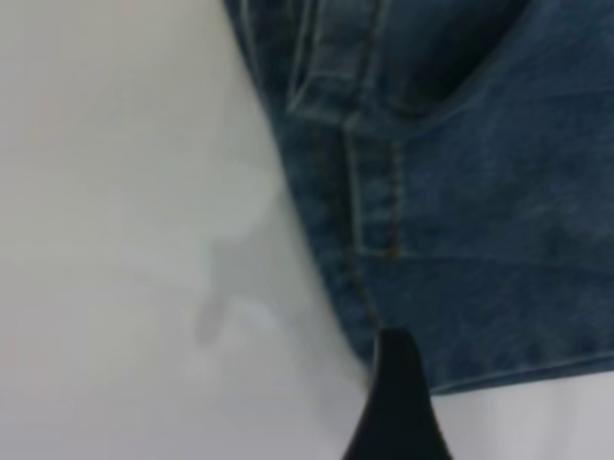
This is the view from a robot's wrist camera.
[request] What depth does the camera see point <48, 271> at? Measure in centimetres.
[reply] ~21.7 cm
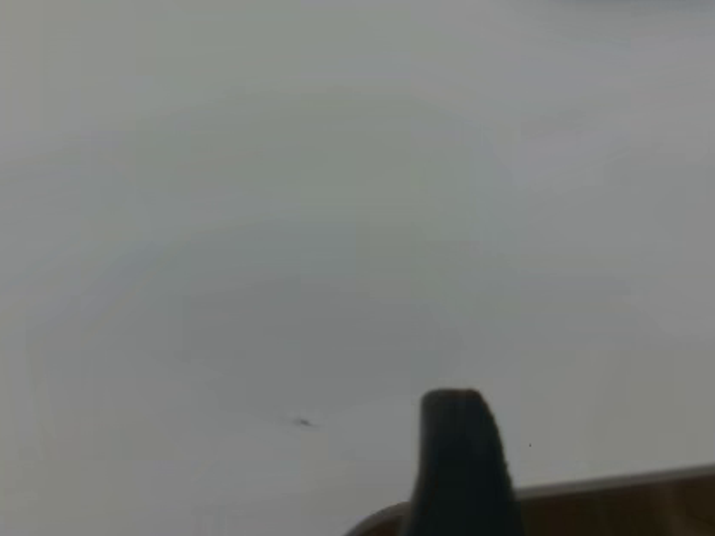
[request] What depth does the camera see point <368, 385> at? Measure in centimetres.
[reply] ~39.9 cm
